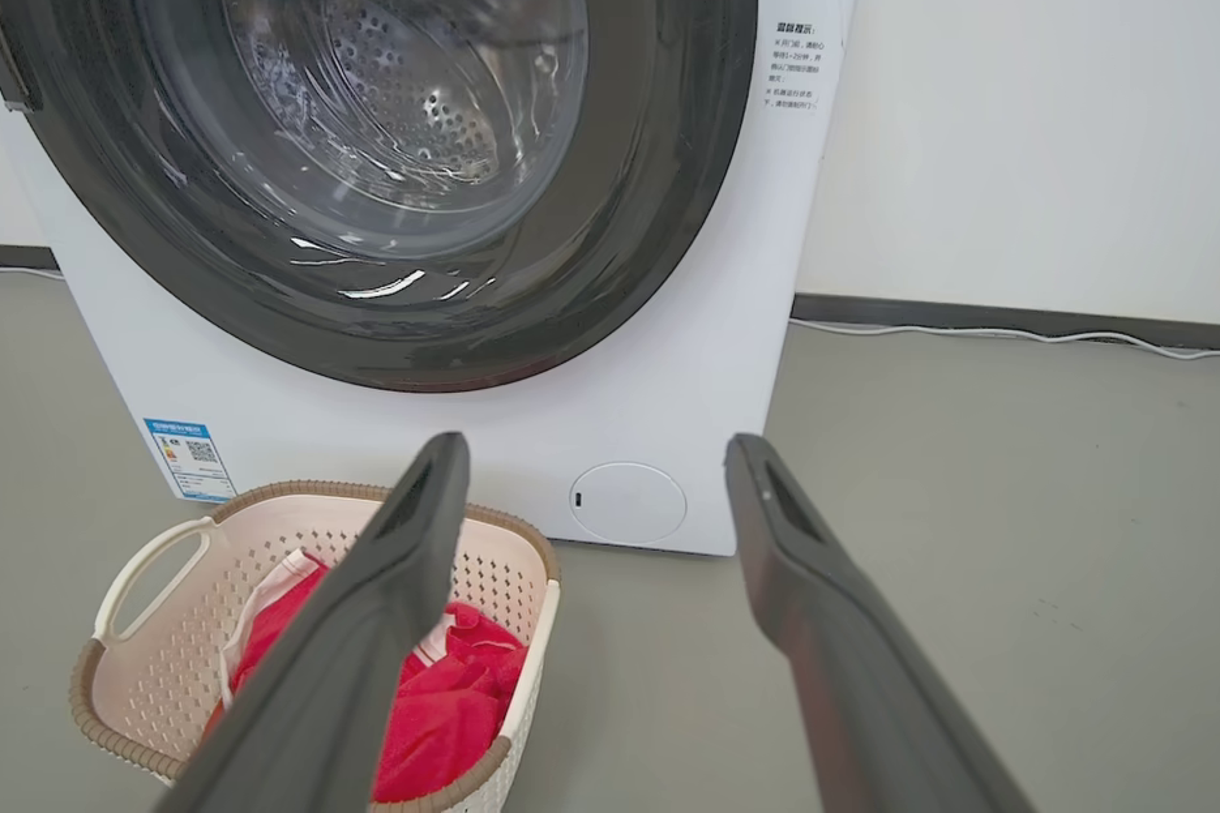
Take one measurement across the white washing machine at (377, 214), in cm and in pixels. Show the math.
Physical size ≈ 54.7 cm
Endpoints: (38, 214), (807, 214)
Apparent size = 807 - 38 = 769 px
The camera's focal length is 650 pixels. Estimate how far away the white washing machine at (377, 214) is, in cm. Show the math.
Depth = focal length * physical size / apparent size = 650 * 54.7 / 769 = 46.2 cm
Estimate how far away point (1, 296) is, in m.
1.126
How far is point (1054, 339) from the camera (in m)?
0.894
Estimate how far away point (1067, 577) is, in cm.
56.0
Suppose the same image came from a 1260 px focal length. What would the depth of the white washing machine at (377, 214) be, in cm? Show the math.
Depth = focal length * physical size / apparent size = 1260 * 54.7 / 769 = 89.6 cm
